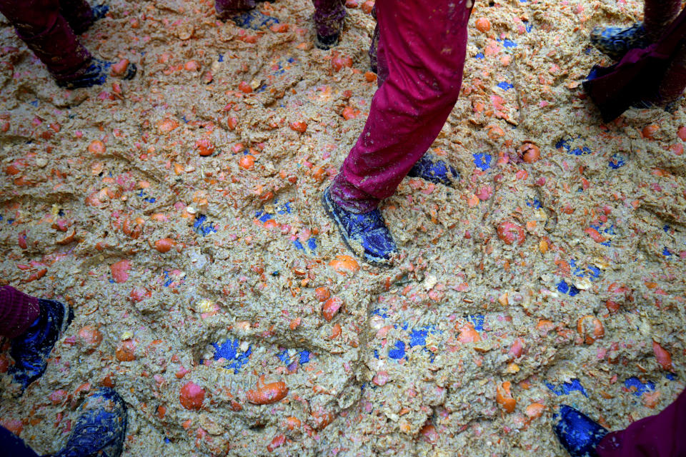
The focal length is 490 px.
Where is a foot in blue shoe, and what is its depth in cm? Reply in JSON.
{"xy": [38, 341], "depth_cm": 128.3}
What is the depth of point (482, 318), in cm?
132.9
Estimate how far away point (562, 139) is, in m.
1.603
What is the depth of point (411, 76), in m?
1.106
